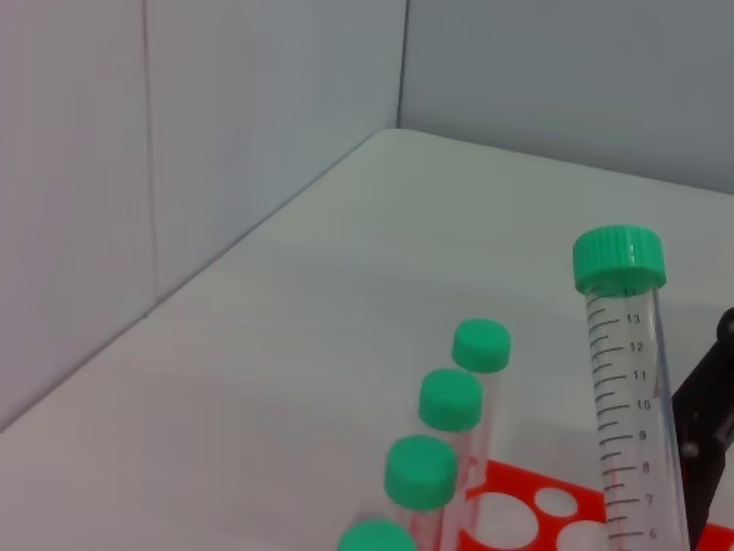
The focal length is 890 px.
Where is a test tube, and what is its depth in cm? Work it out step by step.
Position in the image: (421, 476)
Endpoints: (384, 488), (453, 496)
Size in the image = √((453 − 384)² + (496 − 488)²) = 69 px
True size ≈ 1.9 cm
Depth = focal length × true size ÷ size in the image = 890 × 1.9 ÷ 69 = 24.5 cm
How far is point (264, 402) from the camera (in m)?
0.443
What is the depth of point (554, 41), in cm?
75.1
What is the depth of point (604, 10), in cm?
73.0
